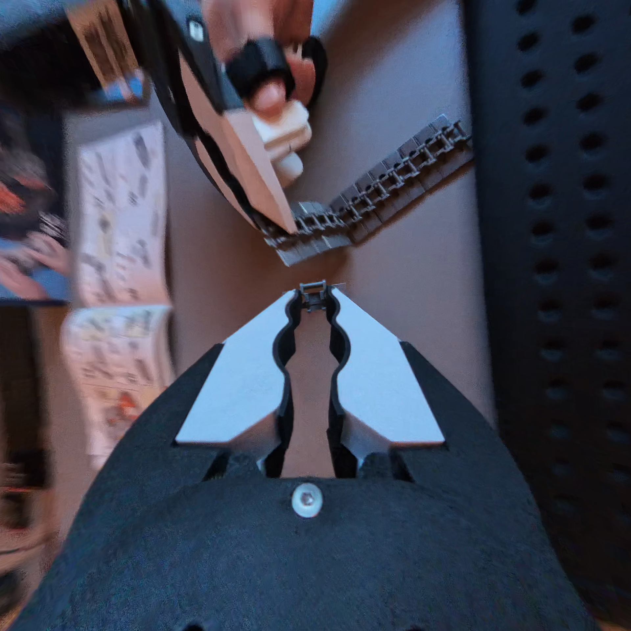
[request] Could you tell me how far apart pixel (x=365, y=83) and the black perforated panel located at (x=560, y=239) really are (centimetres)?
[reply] About 17.3cm.
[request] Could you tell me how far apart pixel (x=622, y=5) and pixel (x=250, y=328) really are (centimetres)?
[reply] About 24.8cm.
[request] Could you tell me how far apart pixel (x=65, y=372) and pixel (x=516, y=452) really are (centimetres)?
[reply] About 45.9cm.
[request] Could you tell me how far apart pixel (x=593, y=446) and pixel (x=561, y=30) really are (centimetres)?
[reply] About 22.6cm.
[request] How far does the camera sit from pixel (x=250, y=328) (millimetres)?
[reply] About 103mm.
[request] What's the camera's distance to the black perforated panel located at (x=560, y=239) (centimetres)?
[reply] About 14.6cm.
